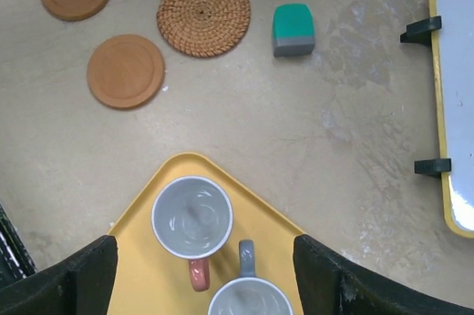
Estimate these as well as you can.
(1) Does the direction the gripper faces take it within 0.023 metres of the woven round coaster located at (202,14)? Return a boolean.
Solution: false
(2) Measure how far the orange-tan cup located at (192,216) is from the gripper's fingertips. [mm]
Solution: 229
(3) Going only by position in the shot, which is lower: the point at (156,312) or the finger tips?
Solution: the point at (156,312)
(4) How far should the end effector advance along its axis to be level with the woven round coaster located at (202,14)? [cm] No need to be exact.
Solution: 35
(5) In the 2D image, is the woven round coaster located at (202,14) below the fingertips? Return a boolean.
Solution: false
